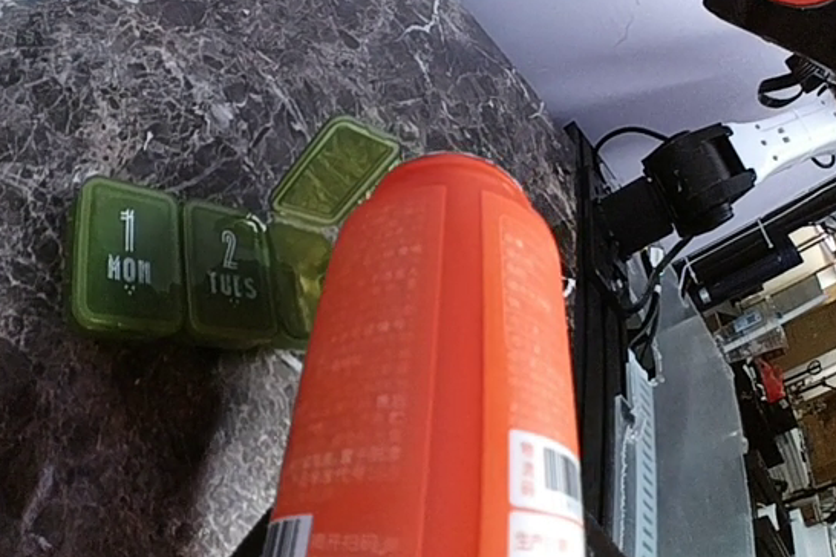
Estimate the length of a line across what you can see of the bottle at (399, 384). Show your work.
Real size ≈ 4.4 cm
Edge pixels: (300, 384), (571, 384)
Apparent size = 571 − 300 = 271 px
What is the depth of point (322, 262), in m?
0.169
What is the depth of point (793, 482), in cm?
312.3
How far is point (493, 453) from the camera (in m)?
0.063
